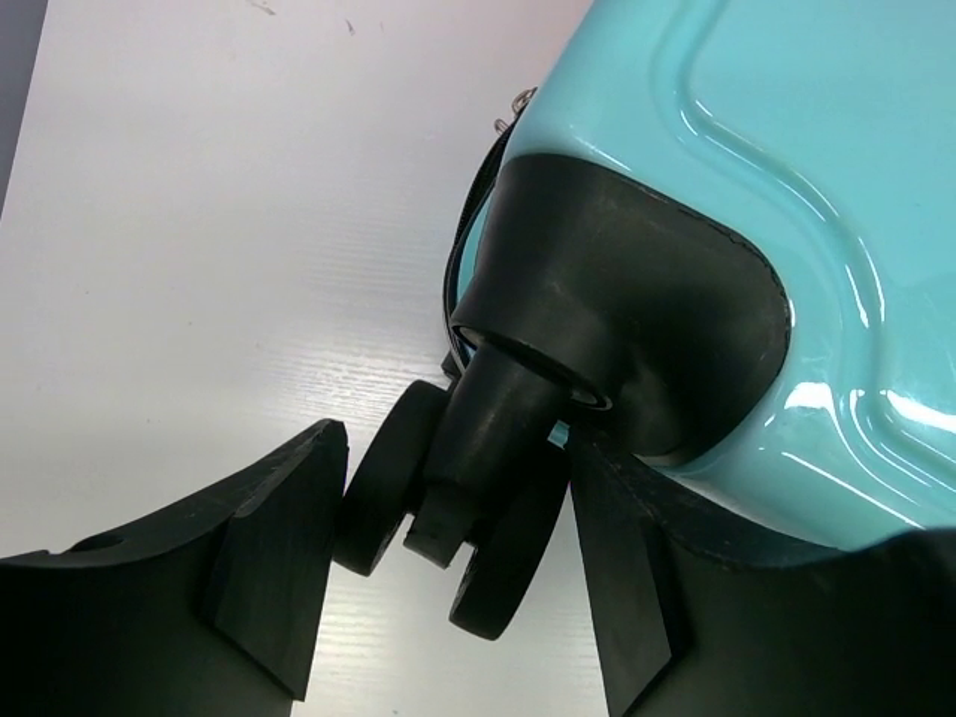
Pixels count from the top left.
<question>If this picture were rotated 180 degrees, would the black caster wheel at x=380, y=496 end up to the right or left of the teal shell?</question>
<answer>right</answer>
<question>If the black caster wheel is tapped gently on its left side as the camera sees it, so it shifts a bit, are the teal shell and the black caster wheel further apart or closer together afterwards?</question>
<answer>closer together</answer>
<question>Trimming the picture strip by strip from its top, does the black caster wheel survive longer than the teal shell?</question>
<answer>yes</answer>
<question>Going from the bottom of the image toward the top, which do you get to later: the teal shell or the black caster wheel?</question>
<answer>the teal shell</answer>
